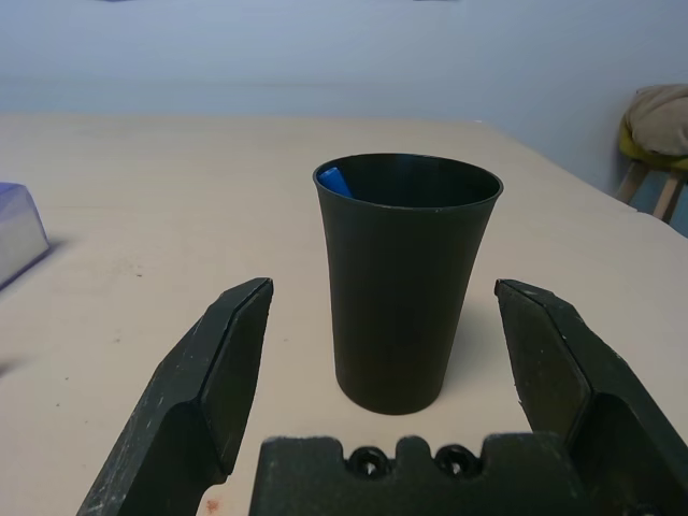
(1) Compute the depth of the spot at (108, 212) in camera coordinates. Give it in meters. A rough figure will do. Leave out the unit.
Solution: 0.45
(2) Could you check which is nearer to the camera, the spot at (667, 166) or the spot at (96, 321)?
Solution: spot at (96, 321)
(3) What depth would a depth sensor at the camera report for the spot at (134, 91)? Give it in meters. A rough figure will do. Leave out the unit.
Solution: 1.19
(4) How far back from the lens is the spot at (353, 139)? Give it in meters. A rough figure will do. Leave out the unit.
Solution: 0.79
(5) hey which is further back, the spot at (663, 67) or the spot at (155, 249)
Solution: spot at (663, 67)
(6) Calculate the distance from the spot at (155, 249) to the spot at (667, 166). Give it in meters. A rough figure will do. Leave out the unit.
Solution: 1.37
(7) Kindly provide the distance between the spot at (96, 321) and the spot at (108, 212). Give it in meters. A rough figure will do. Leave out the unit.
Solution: 0.21
